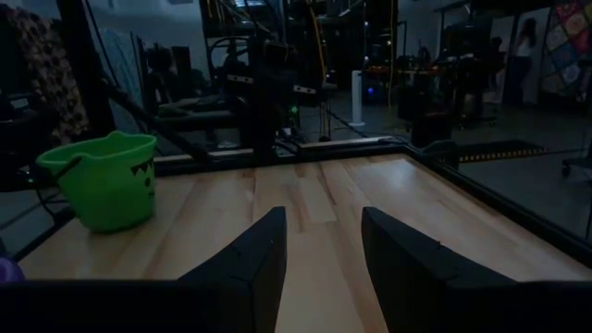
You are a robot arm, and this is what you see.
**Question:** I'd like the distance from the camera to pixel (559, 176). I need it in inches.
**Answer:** Pixel (559, 176) lies at roughly 103.4 inches from the camera.

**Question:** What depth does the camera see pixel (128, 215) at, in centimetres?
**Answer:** In camera coordinates, pixel (128, 215) has a depth of 48.0 centimetres.

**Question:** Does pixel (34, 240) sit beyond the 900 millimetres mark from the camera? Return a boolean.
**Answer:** false

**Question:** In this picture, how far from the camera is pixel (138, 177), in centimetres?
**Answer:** Along the camera's viewing axis, pixel (138, 177) is 47.4 centimetres out.

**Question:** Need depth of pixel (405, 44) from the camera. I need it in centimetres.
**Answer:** The distance from the camera to pixel (405, 44) is 518.1 centimetres.

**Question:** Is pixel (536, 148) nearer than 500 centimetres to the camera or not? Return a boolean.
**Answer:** true

